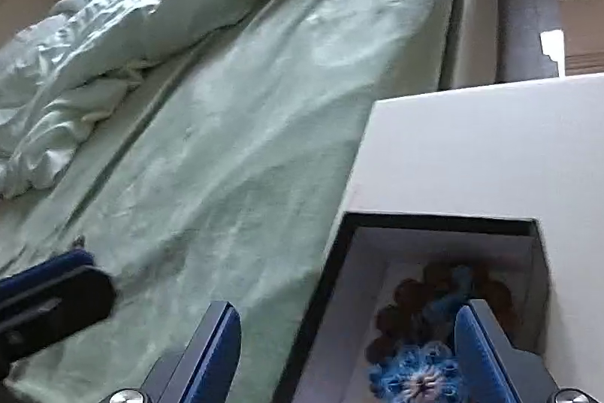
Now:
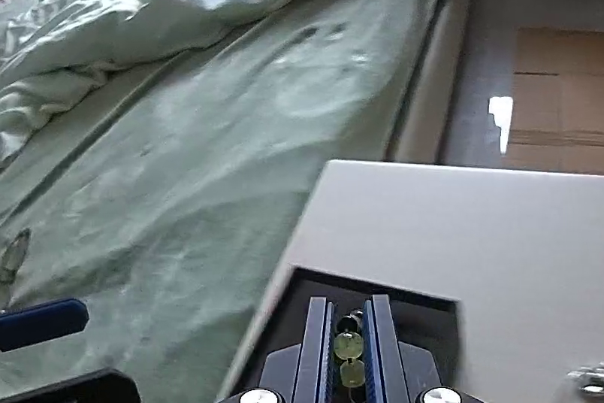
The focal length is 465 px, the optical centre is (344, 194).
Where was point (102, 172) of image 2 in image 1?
[148, 165]
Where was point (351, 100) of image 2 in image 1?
[391, 39]
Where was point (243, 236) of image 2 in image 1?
[295, 197]
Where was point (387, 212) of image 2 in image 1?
[444, 143]
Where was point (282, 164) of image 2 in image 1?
[328, 116]
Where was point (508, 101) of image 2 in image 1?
[558, 30]
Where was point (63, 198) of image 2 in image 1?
[113, 199]
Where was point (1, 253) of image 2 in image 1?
hidden
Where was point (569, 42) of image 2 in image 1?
out of view
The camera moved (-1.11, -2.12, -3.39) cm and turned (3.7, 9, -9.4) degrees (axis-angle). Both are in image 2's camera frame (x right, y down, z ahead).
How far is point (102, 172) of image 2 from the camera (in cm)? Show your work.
Match in image 1: (148, 165)
Lens distortion: too large to triangulate
Depth by eye: about 52.9 cm
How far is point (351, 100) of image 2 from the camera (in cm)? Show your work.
Match in image 1: (391, 39)
Lens distortion: too large to triangulate
Depth by eye: about 50.6 cm
